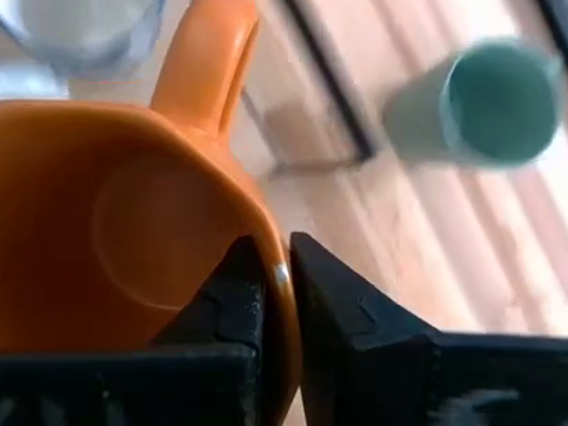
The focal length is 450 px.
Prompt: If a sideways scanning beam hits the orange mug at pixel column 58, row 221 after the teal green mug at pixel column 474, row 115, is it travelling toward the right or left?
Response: left

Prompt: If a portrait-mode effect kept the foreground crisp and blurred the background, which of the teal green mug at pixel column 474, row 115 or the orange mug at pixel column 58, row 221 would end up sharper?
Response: the orange mug

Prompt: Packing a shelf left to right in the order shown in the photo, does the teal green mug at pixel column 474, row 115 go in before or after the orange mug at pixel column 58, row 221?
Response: after

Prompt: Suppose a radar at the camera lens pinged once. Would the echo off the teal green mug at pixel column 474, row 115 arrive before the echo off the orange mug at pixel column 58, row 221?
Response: no

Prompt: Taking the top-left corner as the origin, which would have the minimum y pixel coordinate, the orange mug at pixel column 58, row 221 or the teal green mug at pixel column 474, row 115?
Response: the teal green mug

